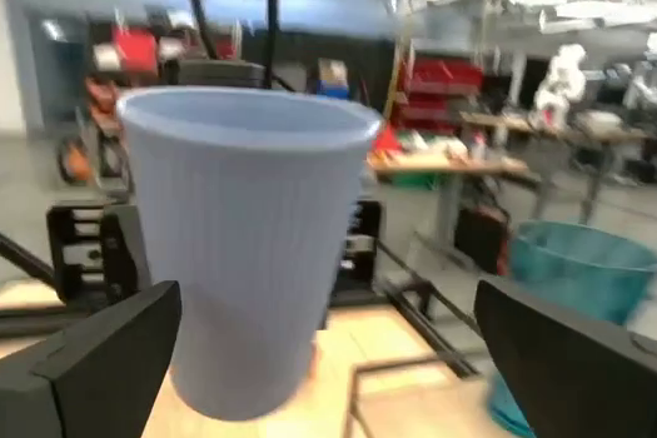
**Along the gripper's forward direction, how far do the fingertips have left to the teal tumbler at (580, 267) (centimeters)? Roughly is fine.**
About 13 cm.

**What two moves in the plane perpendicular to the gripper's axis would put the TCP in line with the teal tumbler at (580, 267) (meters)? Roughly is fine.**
Right 0.17 m, down 0.06 m.

